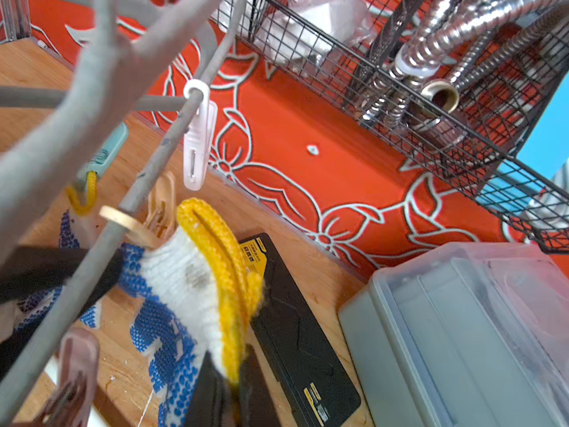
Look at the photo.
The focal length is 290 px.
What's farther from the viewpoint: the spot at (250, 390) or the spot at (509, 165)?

The spot at (509, 165).

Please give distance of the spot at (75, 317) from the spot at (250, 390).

5.6 centimetres.

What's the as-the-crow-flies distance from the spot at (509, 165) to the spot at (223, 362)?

25.2 centimetres.

